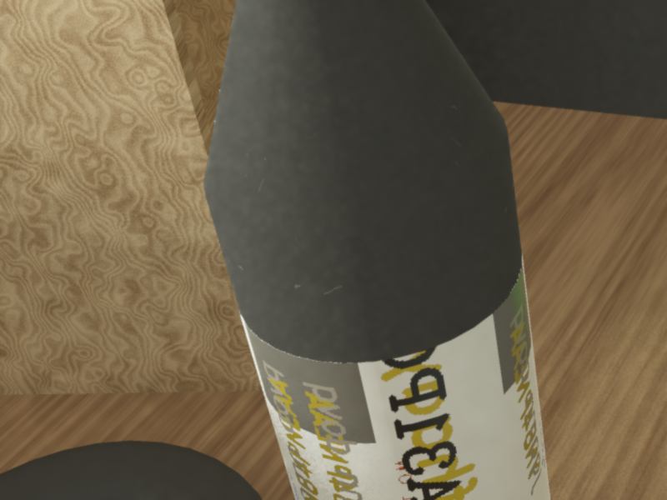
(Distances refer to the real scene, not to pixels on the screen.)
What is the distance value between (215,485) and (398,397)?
184mm

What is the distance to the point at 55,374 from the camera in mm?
512

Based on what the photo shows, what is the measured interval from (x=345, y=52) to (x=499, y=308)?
3.01 inches

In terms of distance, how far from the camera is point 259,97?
0.786 feet

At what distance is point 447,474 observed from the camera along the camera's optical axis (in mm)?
281

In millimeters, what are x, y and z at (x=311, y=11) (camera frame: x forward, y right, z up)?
(230, -5, 50)

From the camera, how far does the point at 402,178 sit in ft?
0.78

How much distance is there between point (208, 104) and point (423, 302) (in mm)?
507

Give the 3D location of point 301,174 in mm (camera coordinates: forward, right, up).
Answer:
(238, -7, 16)

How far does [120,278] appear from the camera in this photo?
47.0 centimetres

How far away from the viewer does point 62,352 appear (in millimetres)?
502

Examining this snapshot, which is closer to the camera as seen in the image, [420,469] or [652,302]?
[420,469]

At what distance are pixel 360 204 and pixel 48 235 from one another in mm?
259

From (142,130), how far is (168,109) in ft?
0.05

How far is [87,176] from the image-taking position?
1.447ft

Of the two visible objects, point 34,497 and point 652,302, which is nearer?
point 34,497

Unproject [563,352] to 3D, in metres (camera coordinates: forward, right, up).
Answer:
(0.475, 0.100, -0.045)

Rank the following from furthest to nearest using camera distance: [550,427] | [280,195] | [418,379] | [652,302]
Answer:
[652,302] → [550,427] → [418,379] → [280,195]

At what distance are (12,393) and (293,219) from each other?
1.074ft

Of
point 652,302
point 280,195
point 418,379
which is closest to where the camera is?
point 280,195

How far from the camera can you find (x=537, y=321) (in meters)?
0.50

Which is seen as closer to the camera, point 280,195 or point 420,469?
point 280,195

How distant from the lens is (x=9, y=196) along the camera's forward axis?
45.5 cm
